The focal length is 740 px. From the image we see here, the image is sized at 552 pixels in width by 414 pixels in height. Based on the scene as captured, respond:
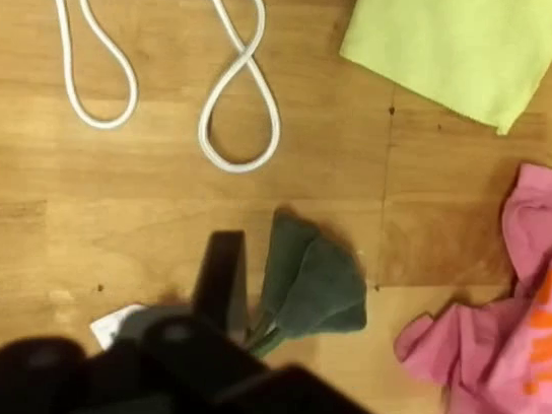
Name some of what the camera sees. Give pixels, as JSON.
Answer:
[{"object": "thin white rope", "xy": [64, 30]}]

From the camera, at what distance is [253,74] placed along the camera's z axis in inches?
21.85

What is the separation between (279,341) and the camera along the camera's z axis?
0.616 meters

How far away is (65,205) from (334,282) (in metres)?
0.217

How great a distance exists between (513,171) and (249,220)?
8.78 inches

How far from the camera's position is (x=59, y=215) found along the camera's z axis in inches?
22.73

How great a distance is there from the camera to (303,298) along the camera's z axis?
0.597m

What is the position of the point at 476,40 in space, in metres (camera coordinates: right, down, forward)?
(0.154, -0.128, 0.559)

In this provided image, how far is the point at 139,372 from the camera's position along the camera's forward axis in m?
0.114

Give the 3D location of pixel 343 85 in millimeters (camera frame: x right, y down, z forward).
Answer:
(52, -94, 569)

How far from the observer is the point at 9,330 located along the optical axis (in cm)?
60.3

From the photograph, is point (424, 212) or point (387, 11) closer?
point (387, 11)

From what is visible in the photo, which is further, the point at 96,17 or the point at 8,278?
the point at 8,278

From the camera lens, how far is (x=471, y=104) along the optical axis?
57.0cm

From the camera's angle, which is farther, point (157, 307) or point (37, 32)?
point (157, 307)

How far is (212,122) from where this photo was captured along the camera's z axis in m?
0.568

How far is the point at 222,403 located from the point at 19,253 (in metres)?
0.524

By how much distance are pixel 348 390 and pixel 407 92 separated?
26.4cm
